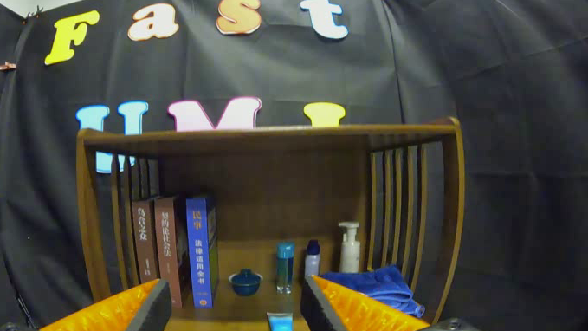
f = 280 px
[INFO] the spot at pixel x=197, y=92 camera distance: 0.982 metres
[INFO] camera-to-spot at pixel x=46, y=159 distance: 0.813 metres
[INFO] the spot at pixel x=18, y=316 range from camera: 0.631 metres
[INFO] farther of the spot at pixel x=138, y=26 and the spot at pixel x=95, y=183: the spot at pixel x=138, y=26
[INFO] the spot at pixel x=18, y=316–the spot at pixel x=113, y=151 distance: 1.290 metres
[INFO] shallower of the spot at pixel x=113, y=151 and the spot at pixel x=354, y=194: the spot at pixel x=113, y=151
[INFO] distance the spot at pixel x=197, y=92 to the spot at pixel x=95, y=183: 0.746 metres
